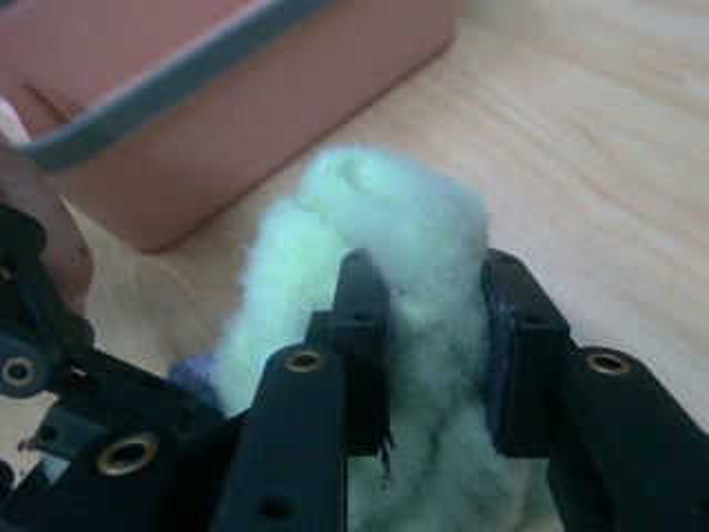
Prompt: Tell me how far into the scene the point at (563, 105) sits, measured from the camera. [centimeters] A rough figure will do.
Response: 26 cm

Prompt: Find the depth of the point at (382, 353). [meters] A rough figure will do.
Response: 0.07 m

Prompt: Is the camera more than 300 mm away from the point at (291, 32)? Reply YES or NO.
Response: NO

